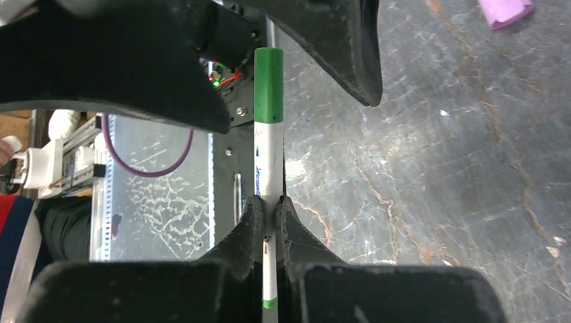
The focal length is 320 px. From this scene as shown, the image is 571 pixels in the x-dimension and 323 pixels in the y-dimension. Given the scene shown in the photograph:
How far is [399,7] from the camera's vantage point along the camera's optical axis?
275 mm

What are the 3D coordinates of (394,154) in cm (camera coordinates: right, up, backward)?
(8.9, 0.6, -26.4)

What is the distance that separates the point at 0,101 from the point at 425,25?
0.27m

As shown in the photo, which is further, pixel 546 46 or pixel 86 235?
pixel 86 235

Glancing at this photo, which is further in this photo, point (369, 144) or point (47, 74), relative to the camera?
point (369, 144)

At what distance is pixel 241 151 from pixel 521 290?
0.941 ft

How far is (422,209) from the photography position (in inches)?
9.64

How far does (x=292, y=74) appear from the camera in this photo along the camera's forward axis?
1.143 feet

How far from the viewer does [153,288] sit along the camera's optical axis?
32 millimetres

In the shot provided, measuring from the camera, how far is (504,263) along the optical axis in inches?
8.19

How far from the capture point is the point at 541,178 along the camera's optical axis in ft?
0.66

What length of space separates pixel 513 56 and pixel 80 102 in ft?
0.83

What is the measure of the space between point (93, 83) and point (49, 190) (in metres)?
0.93

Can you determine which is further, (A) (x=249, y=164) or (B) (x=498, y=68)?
(A) (x=249, y=164)

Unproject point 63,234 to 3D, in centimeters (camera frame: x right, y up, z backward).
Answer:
(-57.1, -19.0, -79.6)

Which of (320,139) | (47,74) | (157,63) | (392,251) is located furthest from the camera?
(320,139)

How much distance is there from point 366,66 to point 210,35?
0.28 m

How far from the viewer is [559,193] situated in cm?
19.5

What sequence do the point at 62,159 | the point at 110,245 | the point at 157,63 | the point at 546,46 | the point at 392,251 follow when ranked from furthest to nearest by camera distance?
1. the point at 62,159
2. the point at 110,245
3. the point at 392,251
4. the point at 546,46
5. the point at 157,63

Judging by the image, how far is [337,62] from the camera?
0.294 ft

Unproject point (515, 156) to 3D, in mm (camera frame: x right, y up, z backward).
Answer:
(149, 3, -211)

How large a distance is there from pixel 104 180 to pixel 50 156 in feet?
0.97

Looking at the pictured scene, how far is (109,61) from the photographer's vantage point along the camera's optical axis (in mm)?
109
